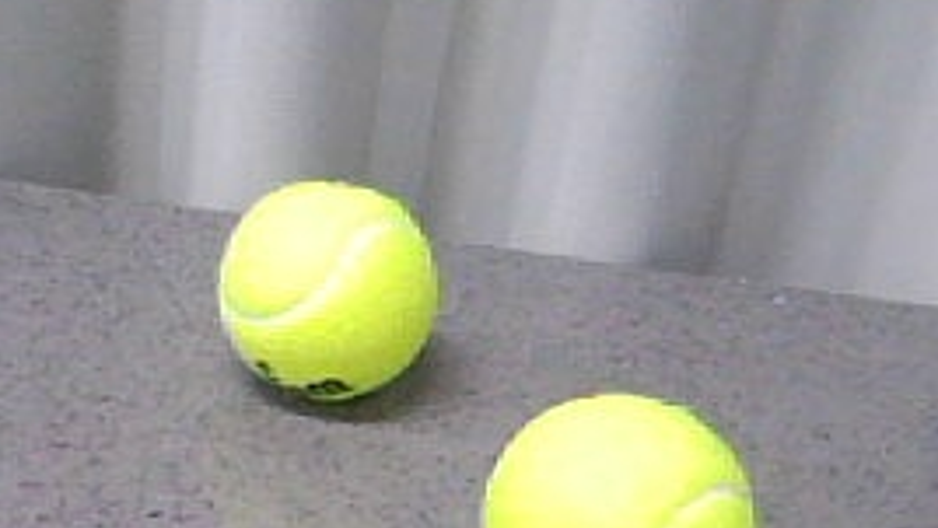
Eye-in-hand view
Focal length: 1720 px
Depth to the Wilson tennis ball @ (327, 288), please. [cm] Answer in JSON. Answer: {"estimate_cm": 50.3}
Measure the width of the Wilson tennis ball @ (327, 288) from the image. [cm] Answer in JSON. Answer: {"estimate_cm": 6.6}
